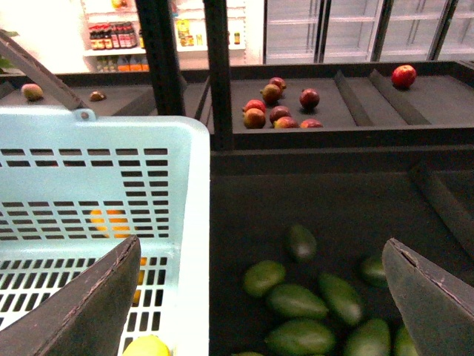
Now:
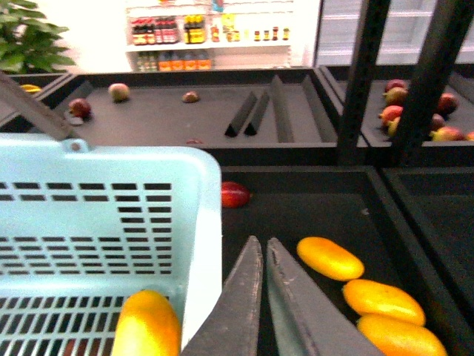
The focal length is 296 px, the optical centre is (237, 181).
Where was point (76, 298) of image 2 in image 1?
on the gripper
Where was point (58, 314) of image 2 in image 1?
on the gripper
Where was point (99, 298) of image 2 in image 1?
on the gripper
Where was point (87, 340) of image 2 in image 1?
on the gripper
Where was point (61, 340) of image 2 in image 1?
on the gripper
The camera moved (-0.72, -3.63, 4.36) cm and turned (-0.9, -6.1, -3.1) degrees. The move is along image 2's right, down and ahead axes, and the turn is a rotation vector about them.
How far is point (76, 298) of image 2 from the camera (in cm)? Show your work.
In image 1: it moves with the camera, so can't triangulate
Depth by eye ~ 6.9 cm
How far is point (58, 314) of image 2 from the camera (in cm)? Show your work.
In image 1: it moves with the camera, so can't triangulate
Depth by eye ~ 6.4 cm
